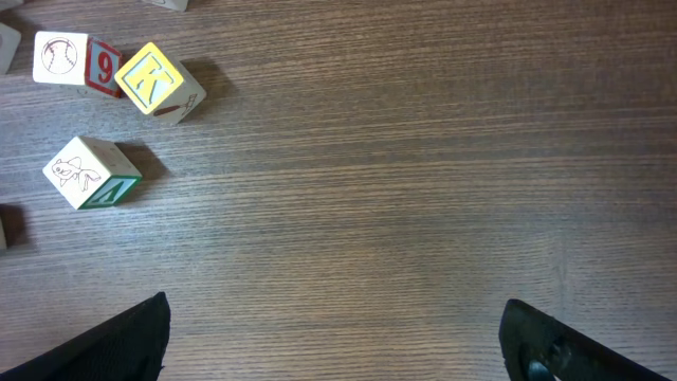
How far is the neighbour cube located at (76, 61) from the end effector fingertips? A rough figure will do. Tell me briefly.
Around 0.20m, I'd say.
